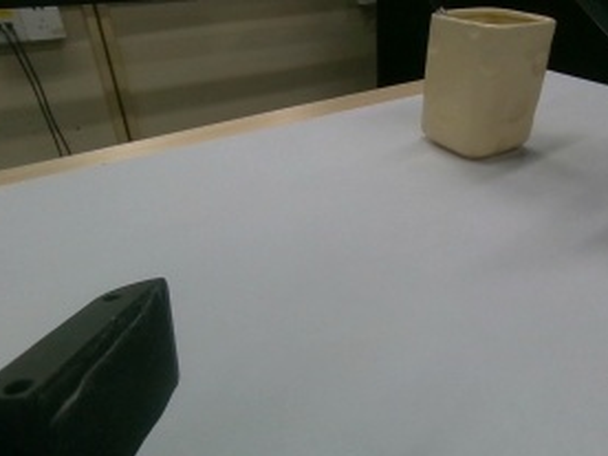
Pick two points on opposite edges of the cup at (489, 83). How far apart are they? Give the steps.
Actual size ≈ 9.8 cm
Edges: (425, 75), (541, 90)
Apparent size = sqrt((541 - 425)^2 + (90 - 75)^2) = 117 px
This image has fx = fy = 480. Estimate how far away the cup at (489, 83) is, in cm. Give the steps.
Distance from the camera = focal length * actual size / apparent size = 480 * 9.8 / 117 = 40.2 cm
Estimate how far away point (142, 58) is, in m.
1.377
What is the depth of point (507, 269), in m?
0.290
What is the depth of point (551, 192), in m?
0.373
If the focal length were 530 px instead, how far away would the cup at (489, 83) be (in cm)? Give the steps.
Distance from the camera = focal length * actual size / apparent size = 530 * 9.8 / 117 = 44.4 cm
